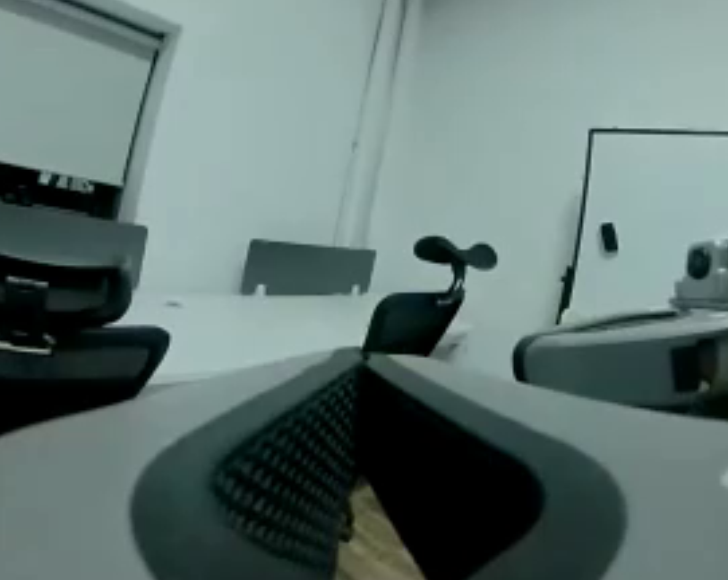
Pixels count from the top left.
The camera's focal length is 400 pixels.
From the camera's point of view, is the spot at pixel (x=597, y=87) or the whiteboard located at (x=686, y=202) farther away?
the spot at pixel (x=597, y=87)

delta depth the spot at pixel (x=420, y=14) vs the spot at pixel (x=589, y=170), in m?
approx. 0.67 m

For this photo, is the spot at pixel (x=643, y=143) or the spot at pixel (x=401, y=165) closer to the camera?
the spot at pixel (x=643, y=143)

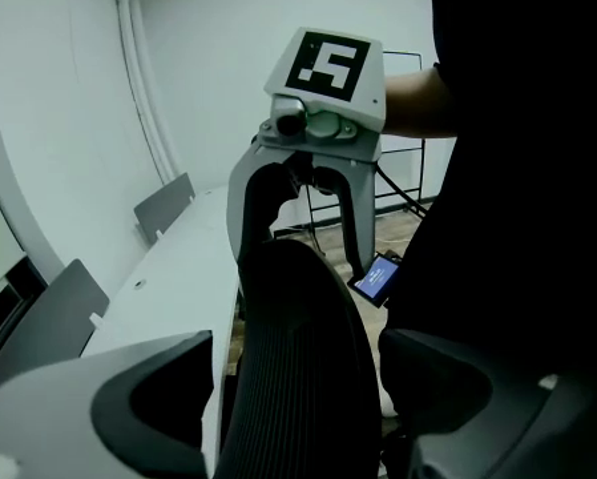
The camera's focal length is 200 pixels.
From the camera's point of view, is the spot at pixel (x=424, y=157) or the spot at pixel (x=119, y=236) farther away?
the spot at pixel (x=424, y=157)

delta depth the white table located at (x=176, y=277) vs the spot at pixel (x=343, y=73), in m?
approx. 0.66 m

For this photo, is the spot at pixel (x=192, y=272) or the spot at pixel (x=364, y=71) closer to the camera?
the spot at pixel (x=364, y=71)

